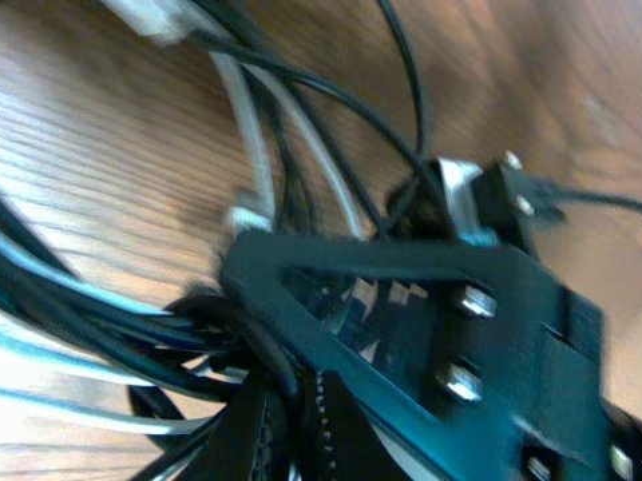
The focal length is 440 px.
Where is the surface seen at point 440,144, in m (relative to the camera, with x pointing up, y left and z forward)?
(0.056, -0.070, 0.260)

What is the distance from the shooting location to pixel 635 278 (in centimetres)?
63.5

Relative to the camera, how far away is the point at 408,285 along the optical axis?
0.115 meters

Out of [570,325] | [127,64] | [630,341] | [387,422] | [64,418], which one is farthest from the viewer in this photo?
[630,341]

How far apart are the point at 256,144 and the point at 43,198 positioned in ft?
0.281

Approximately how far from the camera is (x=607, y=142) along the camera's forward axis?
1.271ft

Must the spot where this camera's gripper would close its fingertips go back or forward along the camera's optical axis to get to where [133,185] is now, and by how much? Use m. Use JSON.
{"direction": "forward", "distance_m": 0.070}

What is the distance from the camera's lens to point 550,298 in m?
0.111

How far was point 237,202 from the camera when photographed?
0.644 ft

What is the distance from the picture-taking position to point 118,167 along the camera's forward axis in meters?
0.159

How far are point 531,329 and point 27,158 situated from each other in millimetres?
160

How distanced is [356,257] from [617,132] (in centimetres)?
38.6

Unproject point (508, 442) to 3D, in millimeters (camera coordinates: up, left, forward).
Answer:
(-43, -40, 94)

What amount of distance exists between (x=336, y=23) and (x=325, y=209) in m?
0.087

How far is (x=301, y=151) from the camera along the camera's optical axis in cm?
20.4

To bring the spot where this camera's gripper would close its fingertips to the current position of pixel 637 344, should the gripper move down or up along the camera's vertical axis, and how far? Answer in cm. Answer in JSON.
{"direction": "down", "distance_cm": 13.6}

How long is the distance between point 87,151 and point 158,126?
0.089 feet

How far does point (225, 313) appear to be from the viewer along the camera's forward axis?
3.89 inches

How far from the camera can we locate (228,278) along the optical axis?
0.099m

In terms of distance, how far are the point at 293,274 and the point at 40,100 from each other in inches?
4.12

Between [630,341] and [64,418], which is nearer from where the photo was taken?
[64,418]

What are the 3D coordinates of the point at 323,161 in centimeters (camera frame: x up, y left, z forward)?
(3.8, -0.1, 20.9)

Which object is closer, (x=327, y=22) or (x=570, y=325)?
(x=570, y=325)

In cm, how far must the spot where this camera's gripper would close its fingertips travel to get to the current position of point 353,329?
2.6

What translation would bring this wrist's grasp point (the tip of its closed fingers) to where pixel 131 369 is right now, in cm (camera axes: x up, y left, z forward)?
(0.4, 3.7, 0.2)

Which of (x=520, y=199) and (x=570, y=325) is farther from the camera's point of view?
(x=520, y=199)

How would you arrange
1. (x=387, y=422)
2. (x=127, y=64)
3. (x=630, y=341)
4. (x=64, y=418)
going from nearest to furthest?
(x=387, y=422)
(x=127, y=64)
(x=64, y=418)
(x=630, y=341)
